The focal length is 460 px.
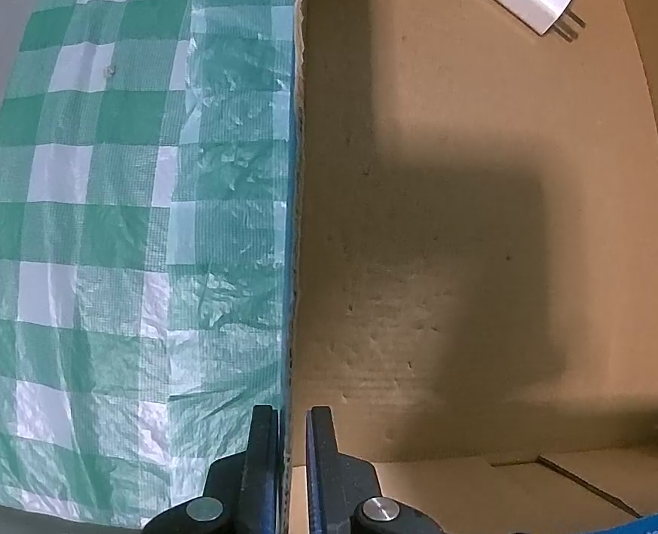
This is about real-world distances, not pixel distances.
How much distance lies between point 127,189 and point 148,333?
0.07 m

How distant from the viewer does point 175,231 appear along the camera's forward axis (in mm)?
197

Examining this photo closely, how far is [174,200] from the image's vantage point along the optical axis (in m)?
0.20

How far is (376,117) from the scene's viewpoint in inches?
8.22

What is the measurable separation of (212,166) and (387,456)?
15.3 cm

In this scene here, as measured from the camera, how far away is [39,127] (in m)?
0.20

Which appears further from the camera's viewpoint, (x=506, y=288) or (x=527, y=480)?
(x=506, y=288)

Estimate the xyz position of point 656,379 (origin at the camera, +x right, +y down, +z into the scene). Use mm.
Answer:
(191, 60, 212)

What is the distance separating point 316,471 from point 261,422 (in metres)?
0.02

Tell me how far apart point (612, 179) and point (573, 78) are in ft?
0.20

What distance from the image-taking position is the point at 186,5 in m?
0.21

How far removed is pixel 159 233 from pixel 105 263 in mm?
29

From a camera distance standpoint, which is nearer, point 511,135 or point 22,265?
point 22,265

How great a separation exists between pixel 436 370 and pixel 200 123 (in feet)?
0.51

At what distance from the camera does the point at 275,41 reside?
0.688 feet

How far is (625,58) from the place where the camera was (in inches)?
9.01

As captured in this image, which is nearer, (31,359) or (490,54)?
(31,359)

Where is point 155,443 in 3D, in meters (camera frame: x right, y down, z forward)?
(-0.077, 0.079, 0.187)

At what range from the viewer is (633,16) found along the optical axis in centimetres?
22.7

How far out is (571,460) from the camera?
0.626 feet

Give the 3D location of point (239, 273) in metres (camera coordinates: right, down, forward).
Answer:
(-0.039, 0.003, 0.198)
